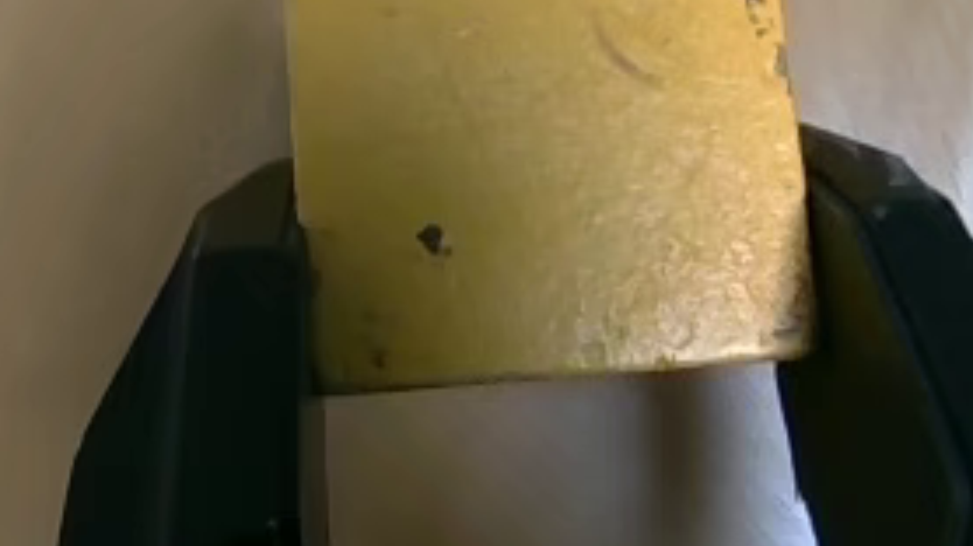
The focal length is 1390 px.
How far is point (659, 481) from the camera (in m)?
0.155
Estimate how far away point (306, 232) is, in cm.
11.2
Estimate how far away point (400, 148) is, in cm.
11.1
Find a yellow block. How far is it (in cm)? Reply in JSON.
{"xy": [544, 113], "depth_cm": 11.0}
